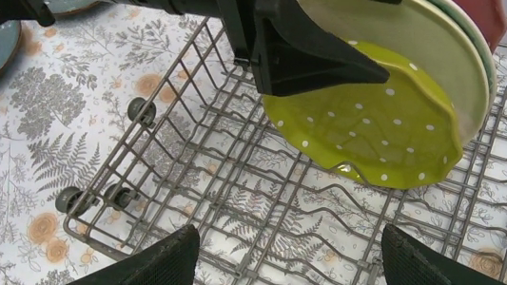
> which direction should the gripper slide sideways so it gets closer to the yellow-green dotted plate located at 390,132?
Right.
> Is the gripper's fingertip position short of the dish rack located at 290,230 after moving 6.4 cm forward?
Yes.
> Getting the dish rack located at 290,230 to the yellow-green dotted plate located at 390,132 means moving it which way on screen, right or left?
Right.
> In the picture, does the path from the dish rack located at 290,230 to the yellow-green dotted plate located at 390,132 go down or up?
Up.
